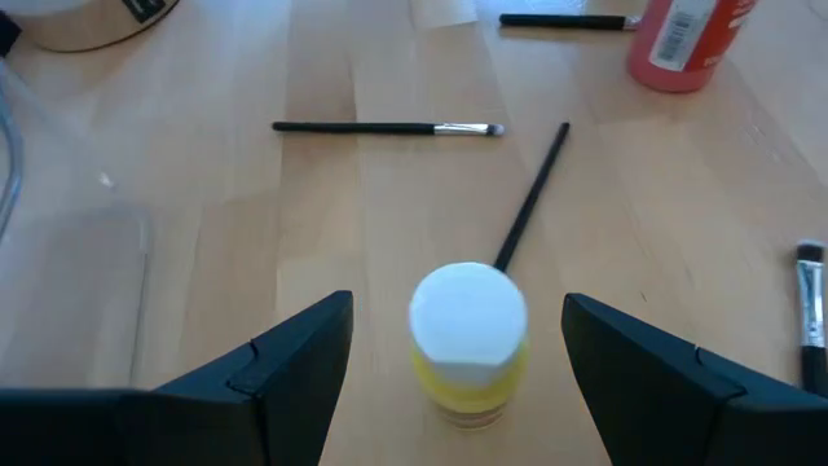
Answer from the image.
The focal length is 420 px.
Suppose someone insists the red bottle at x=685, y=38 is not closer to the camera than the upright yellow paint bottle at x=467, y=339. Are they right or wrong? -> Right.
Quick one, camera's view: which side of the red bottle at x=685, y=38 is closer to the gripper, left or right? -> Left.
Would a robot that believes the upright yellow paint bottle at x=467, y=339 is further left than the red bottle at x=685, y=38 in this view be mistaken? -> No.
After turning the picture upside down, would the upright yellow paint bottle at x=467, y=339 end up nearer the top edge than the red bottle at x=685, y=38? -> Yes.
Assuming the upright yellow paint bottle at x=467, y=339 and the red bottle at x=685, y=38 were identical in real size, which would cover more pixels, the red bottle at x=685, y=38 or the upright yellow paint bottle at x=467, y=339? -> The upright yellow paint bottle.
